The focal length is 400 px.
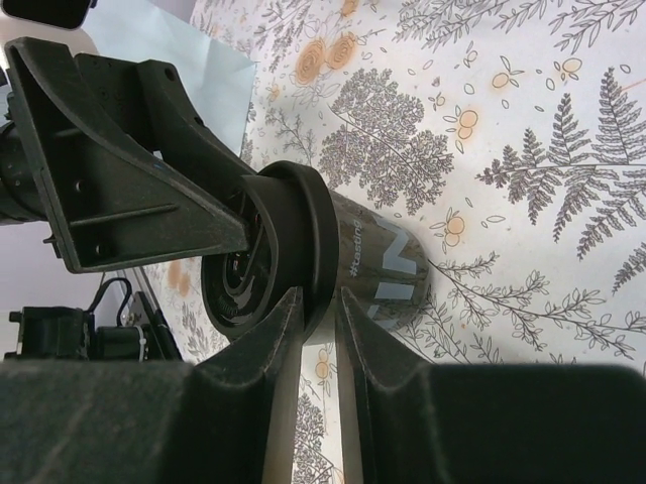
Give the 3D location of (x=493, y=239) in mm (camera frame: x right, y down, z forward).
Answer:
(85, -3, 198)

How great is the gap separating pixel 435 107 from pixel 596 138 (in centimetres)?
9.1

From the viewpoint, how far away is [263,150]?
377 mm

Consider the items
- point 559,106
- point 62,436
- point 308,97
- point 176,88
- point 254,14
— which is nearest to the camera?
point 62,436

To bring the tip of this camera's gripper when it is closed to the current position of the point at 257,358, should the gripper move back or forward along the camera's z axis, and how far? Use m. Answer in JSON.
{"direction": "back", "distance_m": 0.068}

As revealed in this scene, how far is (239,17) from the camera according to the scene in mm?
469

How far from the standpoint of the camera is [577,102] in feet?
0.58

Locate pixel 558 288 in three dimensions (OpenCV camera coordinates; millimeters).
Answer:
(103, 19, 173)

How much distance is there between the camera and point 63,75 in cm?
16.4

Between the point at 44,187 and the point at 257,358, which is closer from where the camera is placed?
the point at 257,358

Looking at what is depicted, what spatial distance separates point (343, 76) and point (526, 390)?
0.31 meters

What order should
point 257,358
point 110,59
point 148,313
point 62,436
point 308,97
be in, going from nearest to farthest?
point 62,436
point 257,358
point 110,59
point 308,97
point 148,313

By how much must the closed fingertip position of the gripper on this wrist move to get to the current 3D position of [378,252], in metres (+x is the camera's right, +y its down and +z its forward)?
(0.026, -0.016, 0.030)

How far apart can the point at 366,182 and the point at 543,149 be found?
0.11 meters

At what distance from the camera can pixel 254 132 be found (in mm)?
396

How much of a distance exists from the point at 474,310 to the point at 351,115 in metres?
0.17

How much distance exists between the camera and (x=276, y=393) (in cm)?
6.4

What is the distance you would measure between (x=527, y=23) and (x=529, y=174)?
0.267 feet

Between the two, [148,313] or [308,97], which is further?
[148,313]

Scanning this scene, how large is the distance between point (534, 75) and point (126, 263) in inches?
8.48

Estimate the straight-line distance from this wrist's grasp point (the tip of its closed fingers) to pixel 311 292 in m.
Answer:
0.004

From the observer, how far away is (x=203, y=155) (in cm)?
22.3

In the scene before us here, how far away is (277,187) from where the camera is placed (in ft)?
0.53

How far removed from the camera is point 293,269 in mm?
147

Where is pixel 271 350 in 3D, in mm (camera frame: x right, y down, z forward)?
(-11, 23, 86)

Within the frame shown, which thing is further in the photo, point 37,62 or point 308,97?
point 308,97

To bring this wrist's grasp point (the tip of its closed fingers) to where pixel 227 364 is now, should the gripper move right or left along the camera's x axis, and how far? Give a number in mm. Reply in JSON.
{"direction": "left", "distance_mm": 17}
